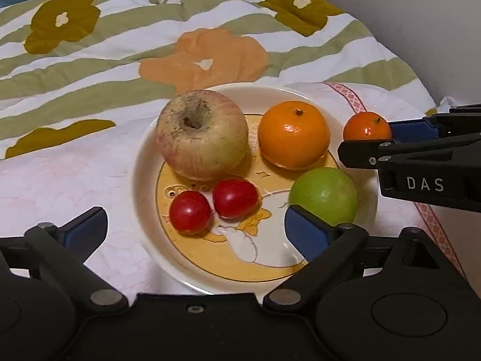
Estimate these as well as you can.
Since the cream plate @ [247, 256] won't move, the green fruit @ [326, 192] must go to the left in the image to meet it.
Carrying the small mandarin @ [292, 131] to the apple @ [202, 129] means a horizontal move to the left in the frame.
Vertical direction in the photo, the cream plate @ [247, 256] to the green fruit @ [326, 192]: up.
